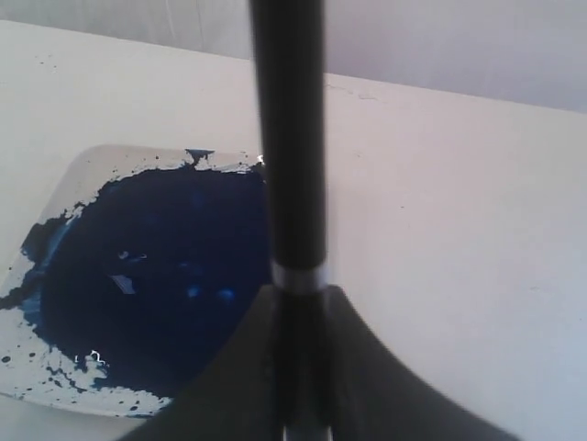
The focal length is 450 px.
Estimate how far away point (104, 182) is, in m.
0.432
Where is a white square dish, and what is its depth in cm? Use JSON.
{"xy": [102, 159], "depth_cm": 45.1}
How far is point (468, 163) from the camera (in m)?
0.463
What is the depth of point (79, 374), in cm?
31.3
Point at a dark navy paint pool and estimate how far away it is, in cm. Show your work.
Position in the image: (156, 276)
Opposite edges: (71, 356), (221, 172)
Size in the image = sqrt((221 - 71)^2 + (356 - 172)^2) = 237 px
True size ≈ 19.9 cm
Depth = focal length * true size / size in the image = 450 * 19.9 / 237 = 37.8 cm
